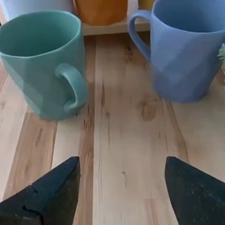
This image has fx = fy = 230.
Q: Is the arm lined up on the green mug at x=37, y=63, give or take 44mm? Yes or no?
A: No
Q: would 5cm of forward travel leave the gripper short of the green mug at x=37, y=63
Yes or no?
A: Yes
